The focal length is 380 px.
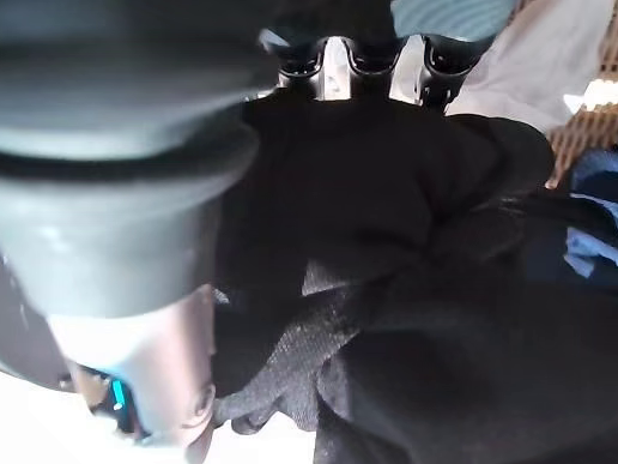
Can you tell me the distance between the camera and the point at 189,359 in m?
0.075

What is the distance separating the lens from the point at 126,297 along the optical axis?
0.206ft

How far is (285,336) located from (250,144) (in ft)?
0.150

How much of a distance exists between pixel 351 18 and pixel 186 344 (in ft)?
0.255

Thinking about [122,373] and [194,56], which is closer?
[194,56]

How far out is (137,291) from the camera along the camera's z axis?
6.2cm

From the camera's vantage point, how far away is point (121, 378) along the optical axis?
0.072m

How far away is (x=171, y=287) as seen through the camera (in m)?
0.065

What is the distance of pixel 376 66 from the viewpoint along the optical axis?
0.395 feet

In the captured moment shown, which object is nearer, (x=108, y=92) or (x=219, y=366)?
(x=108, y=92)

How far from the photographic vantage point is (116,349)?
6.9 centimetres

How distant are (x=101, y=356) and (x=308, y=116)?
2.88 inches

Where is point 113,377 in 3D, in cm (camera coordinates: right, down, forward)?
(-3.7, 2.8, 7.2)

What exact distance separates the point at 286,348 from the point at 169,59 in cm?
6.2

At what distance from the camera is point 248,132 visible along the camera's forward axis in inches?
2.42

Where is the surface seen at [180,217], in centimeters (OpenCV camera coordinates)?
(-1.9, -0.2, 5.7)
